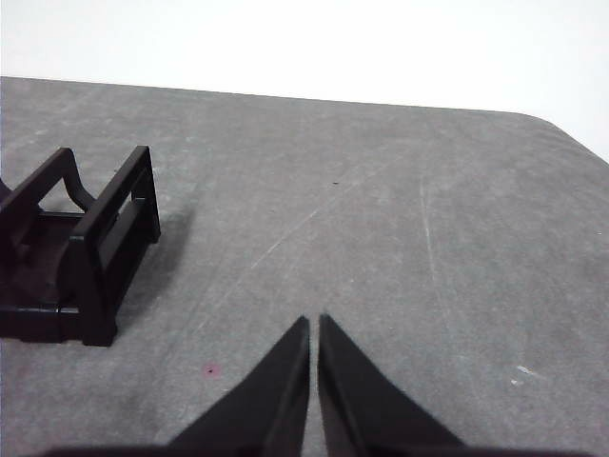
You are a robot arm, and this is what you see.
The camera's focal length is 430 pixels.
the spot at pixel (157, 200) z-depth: 398 mm.
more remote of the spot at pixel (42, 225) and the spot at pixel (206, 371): The spot at pixel (42, 225).
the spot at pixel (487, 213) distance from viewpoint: 433 mm.
